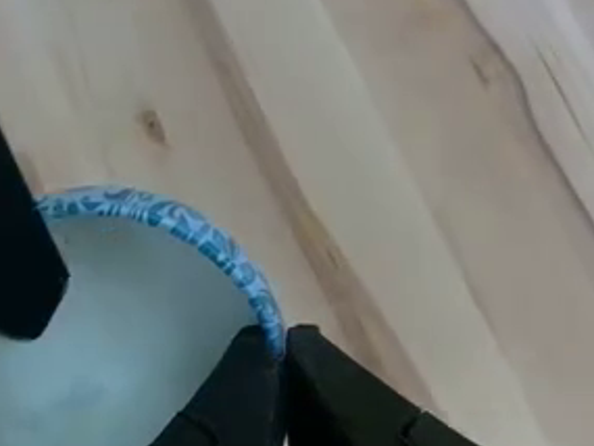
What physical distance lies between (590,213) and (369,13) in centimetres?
12.5

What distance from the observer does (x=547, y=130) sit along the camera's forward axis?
294 millimetres

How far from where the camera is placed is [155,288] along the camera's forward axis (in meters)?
0.108

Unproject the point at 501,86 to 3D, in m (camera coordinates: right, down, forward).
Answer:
(0.084, -0.057, 0.297)

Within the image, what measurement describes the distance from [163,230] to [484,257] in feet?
0.684

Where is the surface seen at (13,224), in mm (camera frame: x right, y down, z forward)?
(-35, 0, 80)

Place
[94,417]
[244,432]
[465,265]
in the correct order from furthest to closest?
1. [465,265]
2. [94,417]
3. [244,432]

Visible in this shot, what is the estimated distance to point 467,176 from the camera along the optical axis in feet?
0.967

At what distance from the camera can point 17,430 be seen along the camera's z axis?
0.102m

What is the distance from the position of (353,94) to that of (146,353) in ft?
0.706

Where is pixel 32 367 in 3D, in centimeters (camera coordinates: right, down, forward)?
(-4.2, 2.3, 10.3)

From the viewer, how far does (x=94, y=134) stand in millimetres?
314

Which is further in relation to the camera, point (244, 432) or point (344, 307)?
point (344, 307)

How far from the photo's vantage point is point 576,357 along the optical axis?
0.282 meters

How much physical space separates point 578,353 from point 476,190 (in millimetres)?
77

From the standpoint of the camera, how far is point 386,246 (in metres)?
0.295

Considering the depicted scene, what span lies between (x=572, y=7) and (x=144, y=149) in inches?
7.58

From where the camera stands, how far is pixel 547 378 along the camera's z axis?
283 mm

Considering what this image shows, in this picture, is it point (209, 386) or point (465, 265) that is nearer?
point (209, 386)

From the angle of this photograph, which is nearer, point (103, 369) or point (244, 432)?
point (244, 432)

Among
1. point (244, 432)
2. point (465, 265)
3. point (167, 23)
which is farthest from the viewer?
point (167, 23)

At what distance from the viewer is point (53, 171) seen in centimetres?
31.4

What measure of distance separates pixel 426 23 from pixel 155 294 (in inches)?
9.12
